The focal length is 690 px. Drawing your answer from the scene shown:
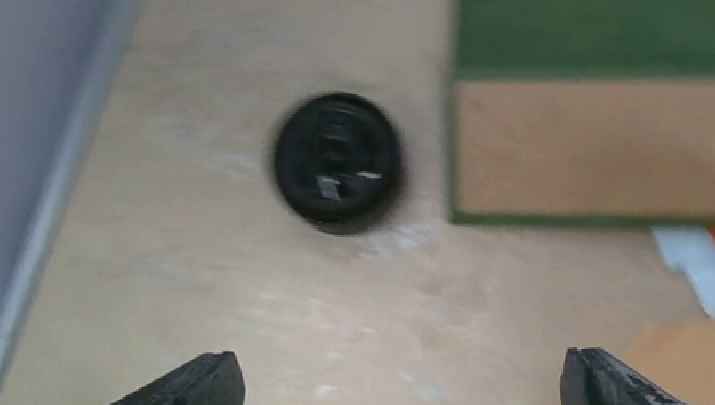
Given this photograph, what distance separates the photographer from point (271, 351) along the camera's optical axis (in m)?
0.489

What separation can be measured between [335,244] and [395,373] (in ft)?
0.333

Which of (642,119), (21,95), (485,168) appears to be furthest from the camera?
(21,95)

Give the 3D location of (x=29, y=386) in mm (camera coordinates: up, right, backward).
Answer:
(-129, -227, -499)

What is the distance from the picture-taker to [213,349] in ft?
1.616

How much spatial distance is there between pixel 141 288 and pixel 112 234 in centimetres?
4.5

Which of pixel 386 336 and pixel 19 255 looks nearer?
pixel 386 336

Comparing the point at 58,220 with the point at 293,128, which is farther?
the point at 58,220

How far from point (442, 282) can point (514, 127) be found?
0.120m

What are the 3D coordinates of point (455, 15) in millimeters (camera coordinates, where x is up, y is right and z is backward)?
(138, 73, -513)

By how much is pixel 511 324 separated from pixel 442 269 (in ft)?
0.205

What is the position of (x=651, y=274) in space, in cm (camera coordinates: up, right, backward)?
(-5.2, 21.3, -47.3)

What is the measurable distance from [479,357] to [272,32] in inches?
11.13

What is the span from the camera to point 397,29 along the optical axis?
522mm

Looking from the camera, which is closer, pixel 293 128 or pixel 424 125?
pixel 293 128

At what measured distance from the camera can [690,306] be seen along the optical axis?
467mm

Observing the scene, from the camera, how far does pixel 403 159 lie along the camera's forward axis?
0.458m

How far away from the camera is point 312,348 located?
1.596 feet

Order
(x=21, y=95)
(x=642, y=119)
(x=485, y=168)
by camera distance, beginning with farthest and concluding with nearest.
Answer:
(x=21, y=95)
(x=485, y=168)
(x=642, y=119)

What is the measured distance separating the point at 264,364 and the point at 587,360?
38.2cm

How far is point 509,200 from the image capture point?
18.69 inches

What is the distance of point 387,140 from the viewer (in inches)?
17.43

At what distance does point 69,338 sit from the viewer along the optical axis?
50.3 cm
